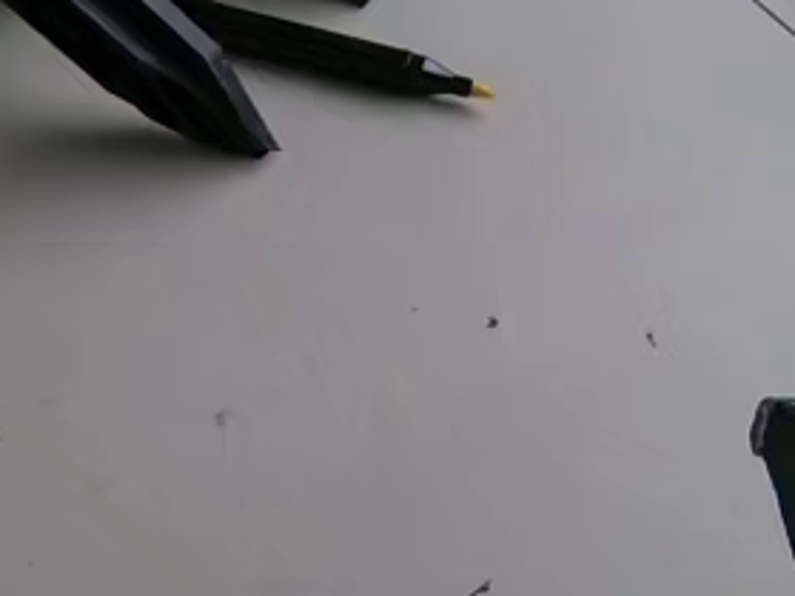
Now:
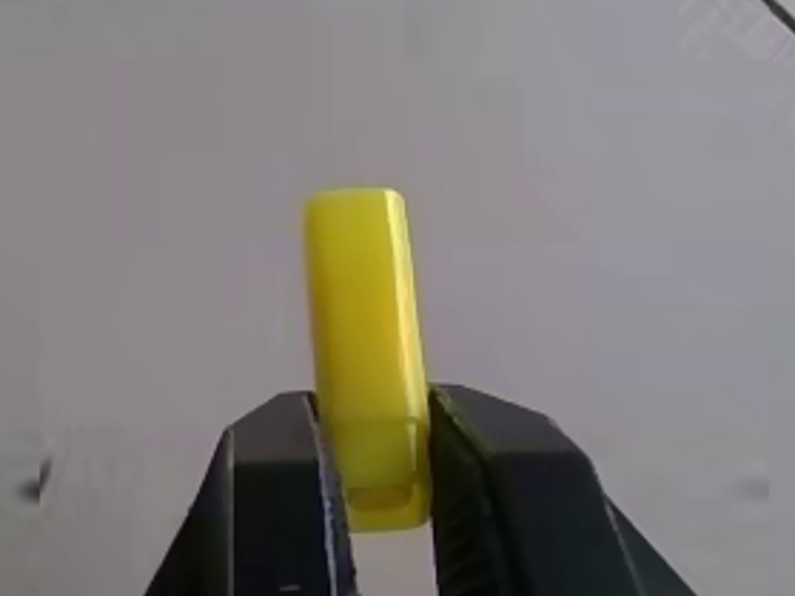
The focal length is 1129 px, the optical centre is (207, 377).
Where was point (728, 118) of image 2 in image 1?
out of view
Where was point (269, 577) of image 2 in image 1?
on the gripper
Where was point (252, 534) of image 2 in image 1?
on the gripper
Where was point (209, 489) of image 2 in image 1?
on the gripper
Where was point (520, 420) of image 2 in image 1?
on the gripper
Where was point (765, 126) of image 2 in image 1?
out of view
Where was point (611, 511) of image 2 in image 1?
on the gripper
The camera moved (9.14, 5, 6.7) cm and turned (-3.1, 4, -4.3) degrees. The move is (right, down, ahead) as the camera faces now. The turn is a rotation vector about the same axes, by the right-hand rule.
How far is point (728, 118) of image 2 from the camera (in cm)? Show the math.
Same point in image 1: out of view, so can't triangulate
Depth by eye ≈ 20.6 cm
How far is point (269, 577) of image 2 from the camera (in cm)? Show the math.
Same point in image 1: it moves with the camera, so can't triangulate
Depth by eye ≈ 6.8 cm
